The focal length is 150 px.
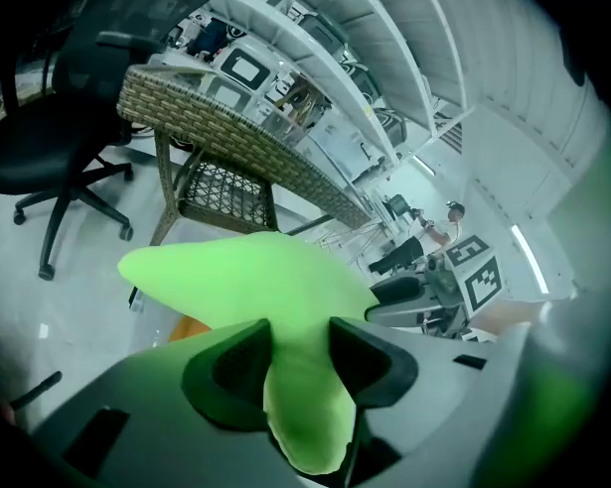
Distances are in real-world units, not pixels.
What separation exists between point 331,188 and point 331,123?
46.68 inches

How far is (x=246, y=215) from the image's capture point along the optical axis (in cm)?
54.9

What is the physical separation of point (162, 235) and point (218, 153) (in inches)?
13.61

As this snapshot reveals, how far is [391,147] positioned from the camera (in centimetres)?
87.8

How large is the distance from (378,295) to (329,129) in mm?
1343

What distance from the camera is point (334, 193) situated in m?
0.309

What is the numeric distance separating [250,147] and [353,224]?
0.337 m

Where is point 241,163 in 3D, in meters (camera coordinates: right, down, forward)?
(-0.096, -0.125, 0.202)

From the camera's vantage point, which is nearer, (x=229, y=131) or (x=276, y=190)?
(x=229, y=131)

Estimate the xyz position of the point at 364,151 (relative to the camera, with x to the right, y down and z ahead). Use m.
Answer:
(0.440, -0.691, 0.978)

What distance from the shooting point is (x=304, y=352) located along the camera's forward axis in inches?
3.59

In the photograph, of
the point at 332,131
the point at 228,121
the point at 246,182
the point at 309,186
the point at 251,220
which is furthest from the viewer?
the point at 332,131

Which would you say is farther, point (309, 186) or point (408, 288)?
point (309, 186)

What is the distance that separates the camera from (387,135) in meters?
0.851

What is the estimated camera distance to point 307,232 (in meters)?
1.486

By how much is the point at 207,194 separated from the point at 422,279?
0.631 meters

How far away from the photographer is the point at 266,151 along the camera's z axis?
200 millimetres

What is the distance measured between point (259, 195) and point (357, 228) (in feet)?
1.537

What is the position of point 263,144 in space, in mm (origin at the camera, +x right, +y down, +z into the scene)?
(-59, -146, 190)

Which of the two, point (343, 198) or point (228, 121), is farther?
point (343, 198)

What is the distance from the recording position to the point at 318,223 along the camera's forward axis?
499 mm

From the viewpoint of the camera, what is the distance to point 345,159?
107.6 centimetres

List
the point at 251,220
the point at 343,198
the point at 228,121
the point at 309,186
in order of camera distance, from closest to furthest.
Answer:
the point at 228,121
the point at 309,186
the point at 343,198
the point at 251,220
